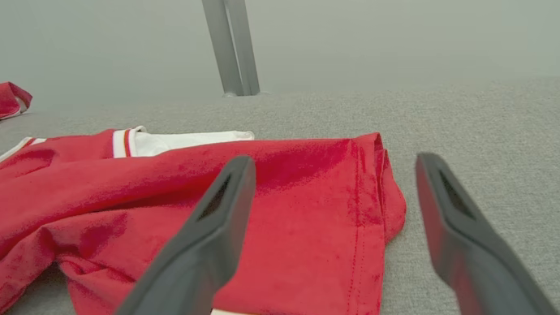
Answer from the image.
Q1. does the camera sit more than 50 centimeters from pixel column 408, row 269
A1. no

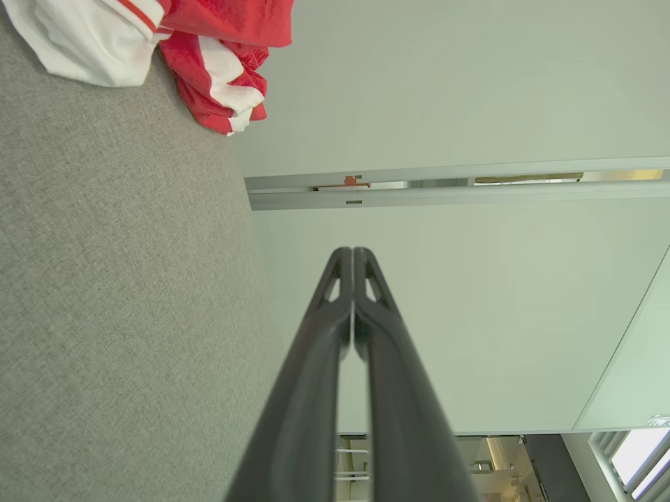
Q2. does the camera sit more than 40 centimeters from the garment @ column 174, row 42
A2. no

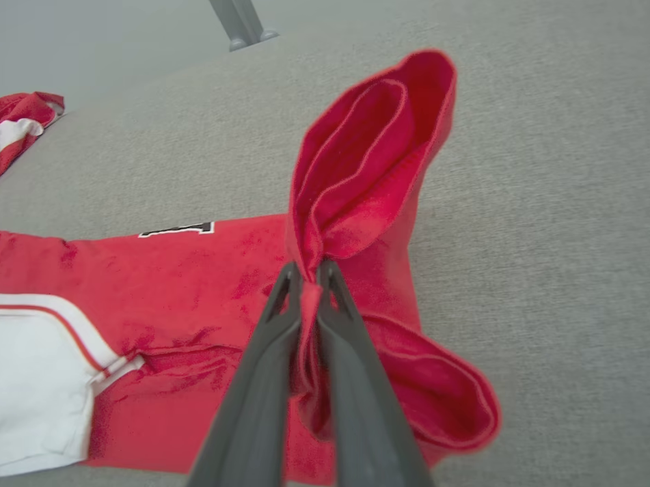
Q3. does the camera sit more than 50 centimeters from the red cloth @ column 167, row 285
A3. no

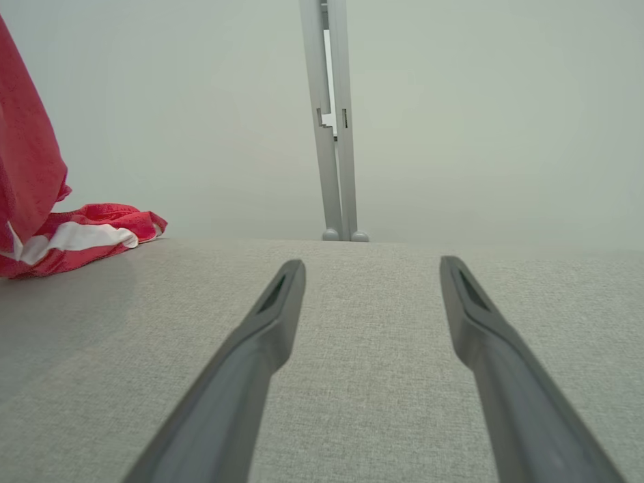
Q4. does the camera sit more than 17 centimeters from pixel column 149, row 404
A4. yes

